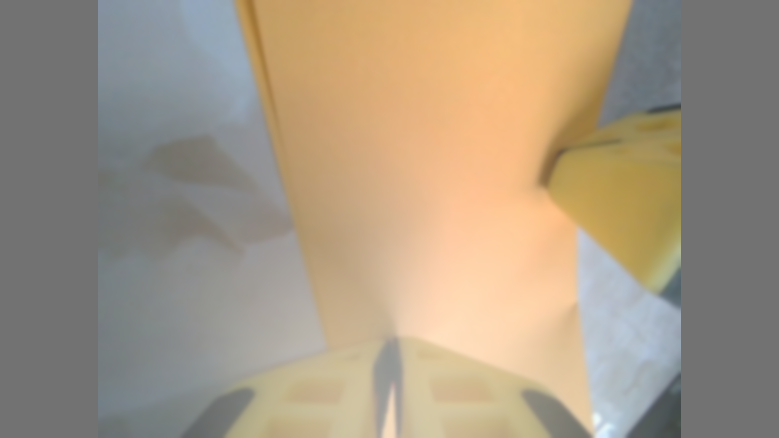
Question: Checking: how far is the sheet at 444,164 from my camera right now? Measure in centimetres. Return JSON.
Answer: {"answer_cm": 8.2}

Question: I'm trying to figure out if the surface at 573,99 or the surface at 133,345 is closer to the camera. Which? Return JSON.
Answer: {"answer": "surface at 133,345"}

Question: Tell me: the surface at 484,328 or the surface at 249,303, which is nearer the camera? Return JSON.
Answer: {"answer": "surface at 249,303"}

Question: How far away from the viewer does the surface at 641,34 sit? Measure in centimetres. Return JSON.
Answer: {"answer_cm": 11.8}

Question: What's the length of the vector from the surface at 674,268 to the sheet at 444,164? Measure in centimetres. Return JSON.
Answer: {"answer_cm": 6.0}

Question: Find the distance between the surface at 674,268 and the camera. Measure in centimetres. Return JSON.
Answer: {"answer_cm": 8.4}

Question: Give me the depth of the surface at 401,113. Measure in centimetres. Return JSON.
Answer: {"answer_cm": 7.1}

